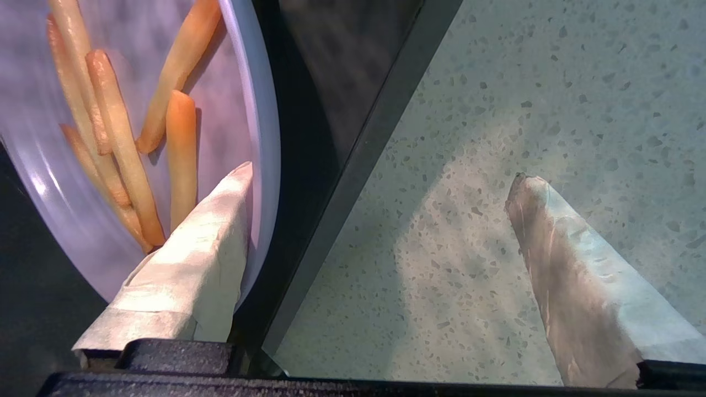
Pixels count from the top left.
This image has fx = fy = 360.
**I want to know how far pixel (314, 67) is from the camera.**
0.125 metres

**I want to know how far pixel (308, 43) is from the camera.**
0.123 metres

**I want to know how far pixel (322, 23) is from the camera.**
0.118 metres

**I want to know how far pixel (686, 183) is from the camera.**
0.128 metres

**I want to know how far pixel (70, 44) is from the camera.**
0.167 metres

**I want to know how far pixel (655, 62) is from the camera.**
0.122 metres

